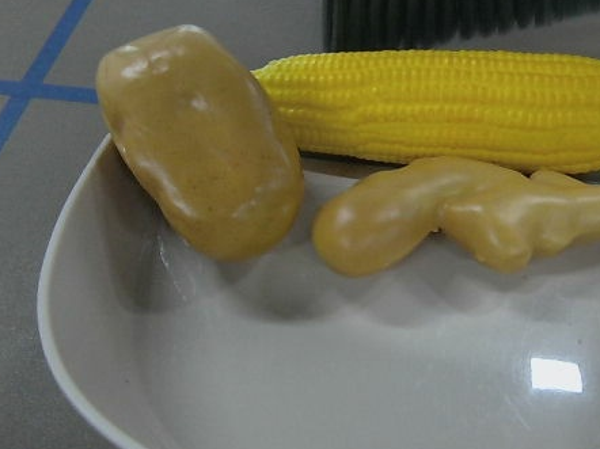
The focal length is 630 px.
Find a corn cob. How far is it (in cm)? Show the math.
Position in the image: (524, 111)
Opposite edges: (467, 157), (474, 51)
Size in pixels = √((474 − 467)² + (157 − 51)²) = 106 px
Real size ≈ 4.5 cm
Depth = focal length × real size ÷ size in pixels = 630 × 4.5 ÷ 106 = 26.7 cm
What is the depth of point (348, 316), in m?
0.241
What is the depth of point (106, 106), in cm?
21.7
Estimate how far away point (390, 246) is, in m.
0.233
